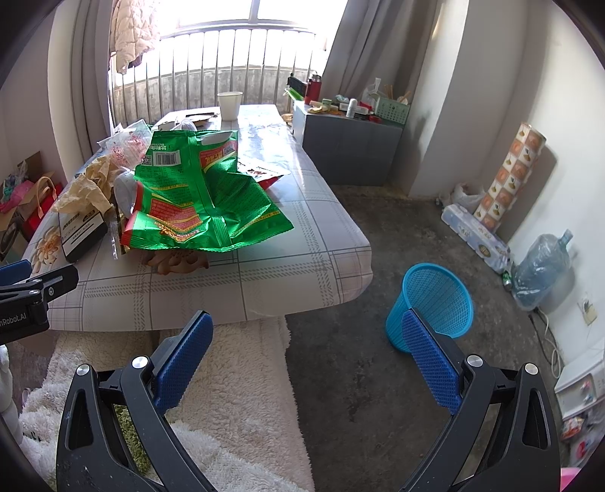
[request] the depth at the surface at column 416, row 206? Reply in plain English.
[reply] Looking through the camera, the surface at column 416, row 206 is about 129.6 cm away.
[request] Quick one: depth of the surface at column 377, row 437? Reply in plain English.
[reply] The z-distance from the camera to the surface at column 377, row 437 is 47.5 cm.
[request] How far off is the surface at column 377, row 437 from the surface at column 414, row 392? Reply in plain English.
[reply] Taking depth into account, the surface at column 414, row 392 and the surface at column 377, row 437 are 19.0 cm apart.
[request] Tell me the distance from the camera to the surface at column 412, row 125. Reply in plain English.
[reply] Measured from the camera, the surface at column 412, row 125 is 118.3 cm away.
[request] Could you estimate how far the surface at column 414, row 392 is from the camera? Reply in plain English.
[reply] In camera coordinates, the surface at column 414, row 392 has a depth of 57.6 cm.
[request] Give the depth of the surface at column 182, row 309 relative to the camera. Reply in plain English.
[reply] The surface at column 182, row 309 appears at a camera distance of 19.5 cm.
